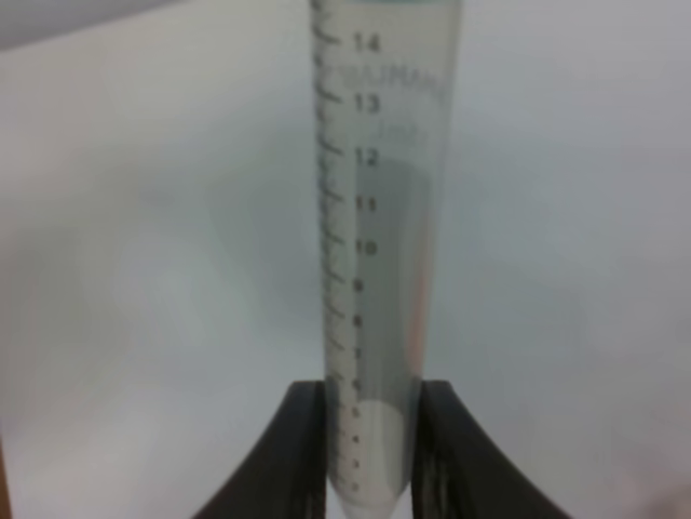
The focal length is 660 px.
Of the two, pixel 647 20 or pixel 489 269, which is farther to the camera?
pixel 647 20

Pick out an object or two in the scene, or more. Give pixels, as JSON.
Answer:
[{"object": "test tube", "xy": [383, 217]}]

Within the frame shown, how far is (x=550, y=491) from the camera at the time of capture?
32.3 centimetres

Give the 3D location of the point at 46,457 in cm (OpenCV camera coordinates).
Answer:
(-14.7, 9.6, 32.4)

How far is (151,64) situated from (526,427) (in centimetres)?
35.9

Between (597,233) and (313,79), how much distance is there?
0.736ft

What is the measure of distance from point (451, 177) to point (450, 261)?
0.216 ft

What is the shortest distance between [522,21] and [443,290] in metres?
0.26

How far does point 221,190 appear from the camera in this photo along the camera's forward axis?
0.42 metres

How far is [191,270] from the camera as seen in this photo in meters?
0.39

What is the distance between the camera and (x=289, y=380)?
35.1 cm

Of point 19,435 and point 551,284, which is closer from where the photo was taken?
point 19,435

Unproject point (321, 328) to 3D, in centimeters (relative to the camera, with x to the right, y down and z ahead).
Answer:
(-1.5, 3.8, 37.1)

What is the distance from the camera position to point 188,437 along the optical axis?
0.33 m

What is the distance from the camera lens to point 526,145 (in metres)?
0.45

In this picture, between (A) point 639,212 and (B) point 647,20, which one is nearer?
(A) point 639,212

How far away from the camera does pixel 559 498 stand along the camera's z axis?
32.2 centimetres

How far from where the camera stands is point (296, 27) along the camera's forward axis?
51.3cm
